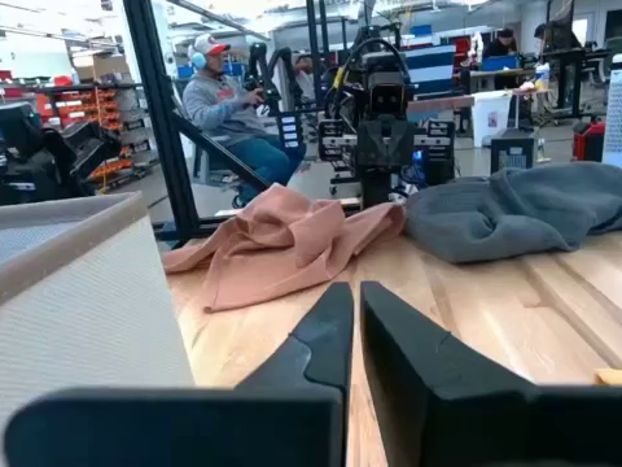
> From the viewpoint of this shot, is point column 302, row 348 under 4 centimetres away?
no
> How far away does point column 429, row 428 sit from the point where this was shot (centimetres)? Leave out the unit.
6.2
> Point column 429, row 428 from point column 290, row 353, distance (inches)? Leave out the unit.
0.9
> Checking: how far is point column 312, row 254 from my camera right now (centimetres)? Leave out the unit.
60.2
